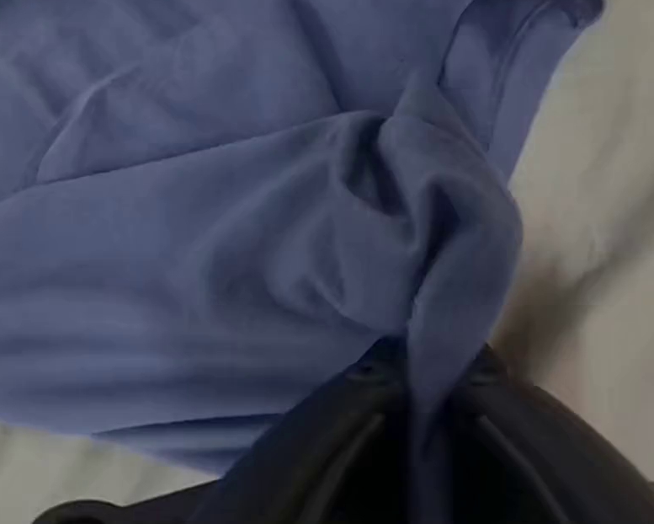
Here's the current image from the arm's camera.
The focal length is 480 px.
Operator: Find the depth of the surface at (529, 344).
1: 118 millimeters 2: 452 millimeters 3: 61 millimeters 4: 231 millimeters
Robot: 1: 118 millimeters
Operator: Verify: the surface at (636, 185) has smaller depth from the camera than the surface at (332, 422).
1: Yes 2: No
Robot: 2: No
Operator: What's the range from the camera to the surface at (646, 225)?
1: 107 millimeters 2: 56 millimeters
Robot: 1: 107 millimeters
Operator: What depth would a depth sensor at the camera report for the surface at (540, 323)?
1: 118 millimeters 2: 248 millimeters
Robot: 1: 118 millimeters
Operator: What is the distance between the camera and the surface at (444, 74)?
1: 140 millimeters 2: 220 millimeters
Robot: 1: 140 millimeters
